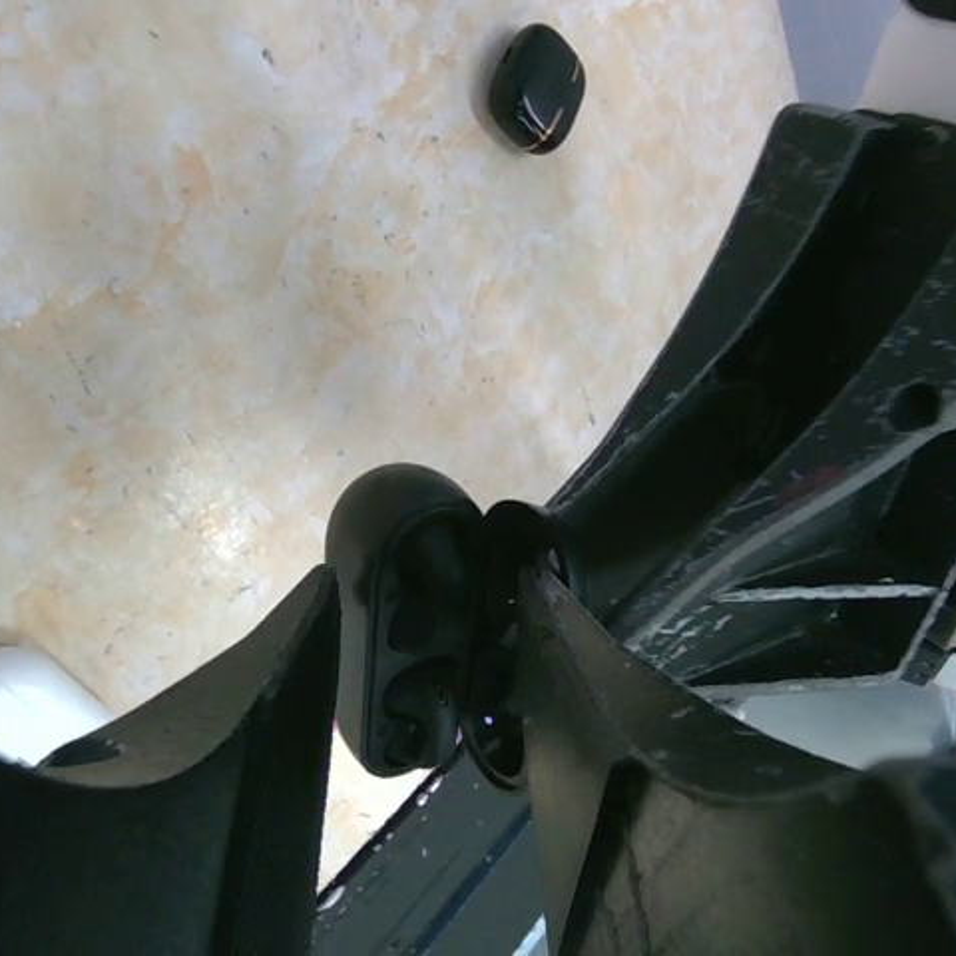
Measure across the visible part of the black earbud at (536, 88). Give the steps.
Physical size ≈ 4.5 cm
Edge pixels: (496, 67), (579, 111)
Size in the image = √((579 − 496)² + (111 − 67)²) = 94 px
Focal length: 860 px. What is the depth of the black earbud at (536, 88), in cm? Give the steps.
Depth = focal length × physical size / size in the image = 860 × 4.5 / 94 = 41.2 cm
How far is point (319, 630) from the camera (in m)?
0.120
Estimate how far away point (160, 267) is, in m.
0.304
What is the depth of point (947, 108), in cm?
16.3
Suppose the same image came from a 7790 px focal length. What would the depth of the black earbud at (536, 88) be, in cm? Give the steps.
Depth = focal length × physical size / size in the image = 7790 × 4.5 / 94 = 372.9 cm
